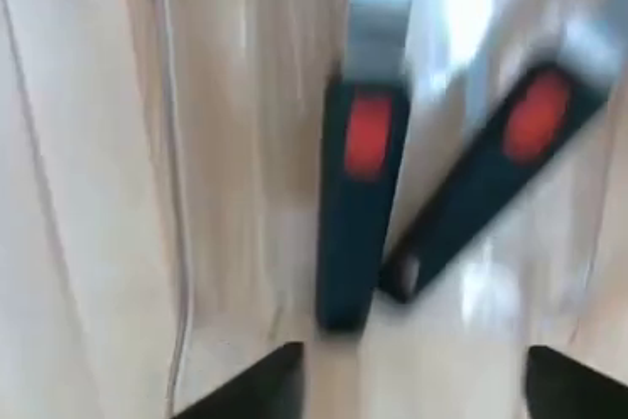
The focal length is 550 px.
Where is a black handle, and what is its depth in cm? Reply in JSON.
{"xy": [554, 102], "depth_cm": 15.8}
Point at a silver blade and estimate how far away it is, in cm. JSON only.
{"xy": [377, 26], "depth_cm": 15.4}
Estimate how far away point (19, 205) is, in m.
0.227
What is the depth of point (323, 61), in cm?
21.4
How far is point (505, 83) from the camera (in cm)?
21.9
